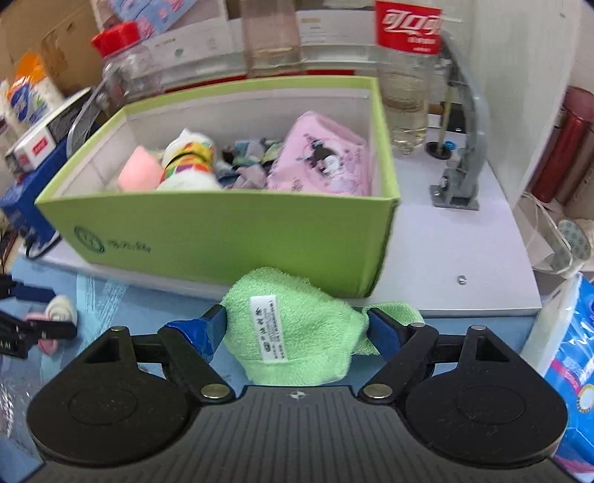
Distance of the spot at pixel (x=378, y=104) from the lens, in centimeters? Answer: The camera is 16.4 cm from the spot at pixel (x=378, y=104).
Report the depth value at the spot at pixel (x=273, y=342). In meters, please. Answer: 0.129 m, roughly.
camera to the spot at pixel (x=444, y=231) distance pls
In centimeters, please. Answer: About 20.7 cm.
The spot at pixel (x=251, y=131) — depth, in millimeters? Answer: Around 259 mm.
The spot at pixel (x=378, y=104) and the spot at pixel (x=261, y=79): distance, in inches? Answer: Estimated: 4.6 in.
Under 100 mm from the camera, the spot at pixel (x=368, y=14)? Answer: no
